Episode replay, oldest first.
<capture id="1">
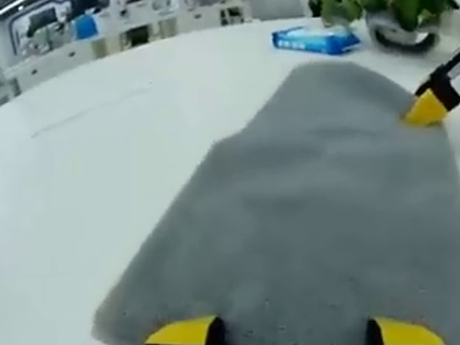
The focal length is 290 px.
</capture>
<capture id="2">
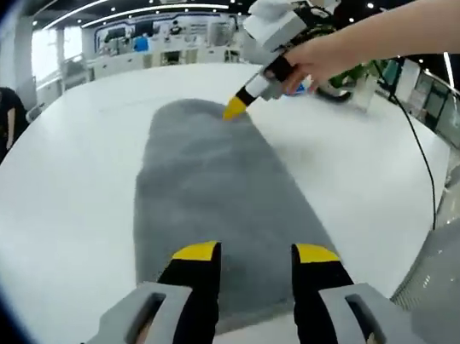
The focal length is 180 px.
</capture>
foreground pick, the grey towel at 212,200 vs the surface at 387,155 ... The grey towel at 212,200.
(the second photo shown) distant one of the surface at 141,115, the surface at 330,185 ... The surface at 141,115.
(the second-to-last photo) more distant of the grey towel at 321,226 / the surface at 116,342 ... The grey towel at 321,226.
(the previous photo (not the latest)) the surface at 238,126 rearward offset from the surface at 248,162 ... 7.1 centimeters.
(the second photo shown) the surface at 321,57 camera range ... 17.7 centimeters.
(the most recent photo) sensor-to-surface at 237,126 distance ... 29.1 centimeters.
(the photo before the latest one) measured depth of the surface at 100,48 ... 253.7 centimeters.
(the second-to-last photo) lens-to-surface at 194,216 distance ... 18.4 centimeters.
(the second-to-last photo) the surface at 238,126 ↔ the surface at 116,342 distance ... 22.2 centimeters.
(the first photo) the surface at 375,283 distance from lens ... 12.0 centimeters.
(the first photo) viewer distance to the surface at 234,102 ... 34.3 centimeters.
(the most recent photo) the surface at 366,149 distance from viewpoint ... 31.8 centimeters.
